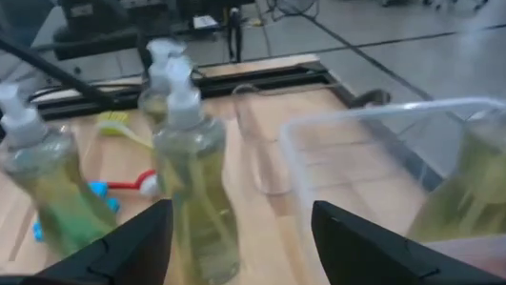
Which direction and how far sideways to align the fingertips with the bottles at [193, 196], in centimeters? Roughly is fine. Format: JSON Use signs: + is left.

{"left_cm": 3}

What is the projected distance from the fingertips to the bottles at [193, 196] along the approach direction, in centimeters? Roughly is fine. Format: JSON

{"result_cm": 14}

